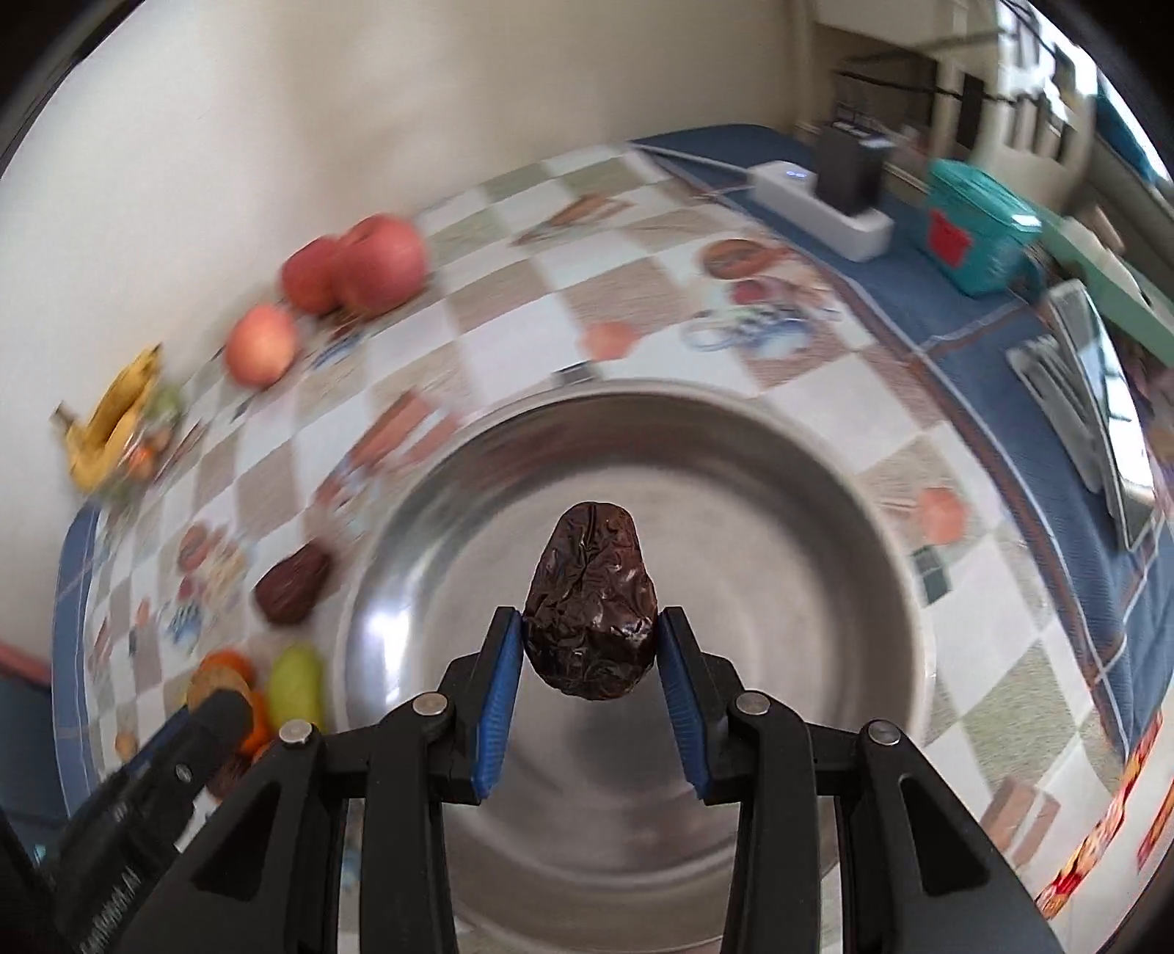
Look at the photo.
Going to the green fruit seen at (295, 677) after the dark wrinkled date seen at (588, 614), would the gripper head right or left?
left
Listing the green fruit seen at (295, 677) and the dark wrinkled date by position from left to right, someone accidentally reversed the order. Which ended up last, the green fruit seen at (295, 677) or the dark wrinkled date?
the green fruit
